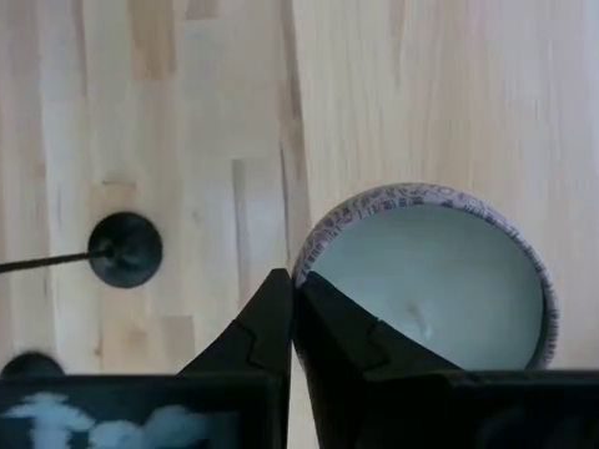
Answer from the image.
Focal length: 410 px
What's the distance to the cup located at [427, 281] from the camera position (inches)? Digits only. 4.7
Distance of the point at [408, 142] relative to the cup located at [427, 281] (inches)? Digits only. 4.2
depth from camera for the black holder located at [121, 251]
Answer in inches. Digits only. 13.5
